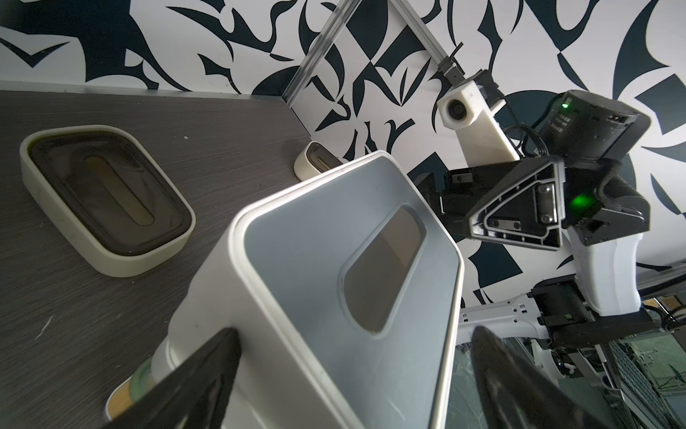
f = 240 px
How long is a straight line from the fingertips to the dark lid at (104, 197)? Tell me briefly.
Close to 39.6 cm.
